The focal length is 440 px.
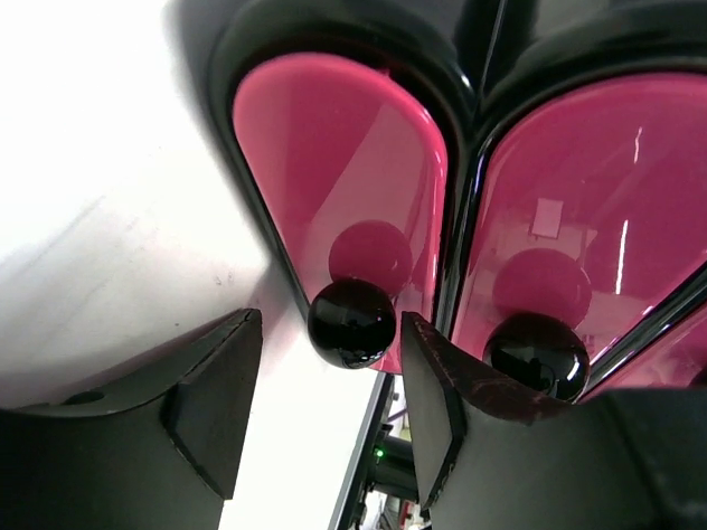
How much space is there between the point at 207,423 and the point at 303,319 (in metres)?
0.101

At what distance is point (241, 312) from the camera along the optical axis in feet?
0.448

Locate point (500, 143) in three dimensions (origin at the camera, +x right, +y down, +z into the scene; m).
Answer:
(0.029, -0.024, 0.086)

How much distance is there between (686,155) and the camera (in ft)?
0.258

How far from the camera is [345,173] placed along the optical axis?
0.103m

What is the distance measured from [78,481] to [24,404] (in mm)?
25

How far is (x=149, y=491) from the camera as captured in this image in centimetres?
6.7

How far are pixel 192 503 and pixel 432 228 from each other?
8.1 cm

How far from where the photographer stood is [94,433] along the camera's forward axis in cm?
5.1

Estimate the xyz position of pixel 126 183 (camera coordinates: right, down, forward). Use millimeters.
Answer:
(-43, -15, 81)

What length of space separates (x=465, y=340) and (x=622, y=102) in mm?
96

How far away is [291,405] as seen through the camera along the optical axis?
0.679 feet

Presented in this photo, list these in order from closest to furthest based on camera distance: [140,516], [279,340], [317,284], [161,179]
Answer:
1. [140,516]
2. [161,179]
3. [317,284]
4. [279,340]

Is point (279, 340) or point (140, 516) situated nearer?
point (140, 516)

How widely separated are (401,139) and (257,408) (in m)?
0.120

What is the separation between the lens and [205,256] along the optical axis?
111mm

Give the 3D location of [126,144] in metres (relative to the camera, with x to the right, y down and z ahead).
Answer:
(-0.042, -0.022, 0.080)

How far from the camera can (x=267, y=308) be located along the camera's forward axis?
154 millimetres

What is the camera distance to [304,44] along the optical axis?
83 millimetres

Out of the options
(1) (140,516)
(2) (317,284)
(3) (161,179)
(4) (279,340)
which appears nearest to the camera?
(1) (140,516)

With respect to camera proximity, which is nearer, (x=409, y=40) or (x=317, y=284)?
(x=409, y=40)

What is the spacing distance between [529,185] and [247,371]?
91 mm

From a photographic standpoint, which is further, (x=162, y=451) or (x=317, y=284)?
(x=317, y=284)
